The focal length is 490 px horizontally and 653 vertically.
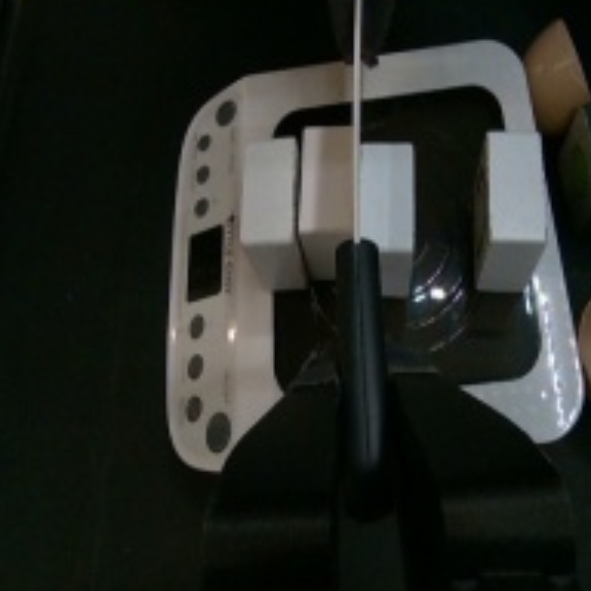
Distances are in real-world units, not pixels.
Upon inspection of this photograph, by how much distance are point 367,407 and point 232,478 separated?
0.038m

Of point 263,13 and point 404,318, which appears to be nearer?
point 404,318

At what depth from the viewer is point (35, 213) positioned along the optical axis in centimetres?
30.7

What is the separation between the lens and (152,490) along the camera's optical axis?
241mm

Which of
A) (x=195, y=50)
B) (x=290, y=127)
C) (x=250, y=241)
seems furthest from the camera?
(x=195, y=50)

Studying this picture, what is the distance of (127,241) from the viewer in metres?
0.287

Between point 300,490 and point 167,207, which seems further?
point 167,207

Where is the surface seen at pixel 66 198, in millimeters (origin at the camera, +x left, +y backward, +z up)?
(140, -307, 44)

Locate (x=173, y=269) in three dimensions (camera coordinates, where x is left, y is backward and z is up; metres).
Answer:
(0.062, -0.256, 0.010)

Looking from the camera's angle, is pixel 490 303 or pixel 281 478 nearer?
pixel 281 478

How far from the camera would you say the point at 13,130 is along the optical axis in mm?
333

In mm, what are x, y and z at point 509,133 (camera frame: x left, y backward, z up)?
(-87, -191, 50)

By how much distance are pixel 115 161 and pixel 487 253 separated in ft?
0.750

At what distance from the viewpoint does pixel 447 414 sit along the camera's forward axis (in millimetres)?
94

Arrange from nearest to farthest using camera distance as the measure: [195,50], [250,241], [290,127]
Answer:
[250,241], [290,127], [195,50]

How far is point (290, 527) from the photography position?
0.073m

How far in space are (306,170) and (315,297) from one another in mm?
47

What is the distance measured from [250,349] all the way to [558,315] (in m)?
0.139

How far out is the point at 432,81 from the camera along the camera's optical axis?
24.8 centimetres

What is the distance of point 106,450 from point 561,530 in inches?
9.03

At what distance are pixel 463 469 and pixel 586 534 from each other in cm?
17.0

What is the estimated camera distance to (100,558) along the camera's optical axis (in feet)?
0.774

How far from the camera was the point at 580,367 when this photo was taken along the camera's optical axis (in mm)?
197
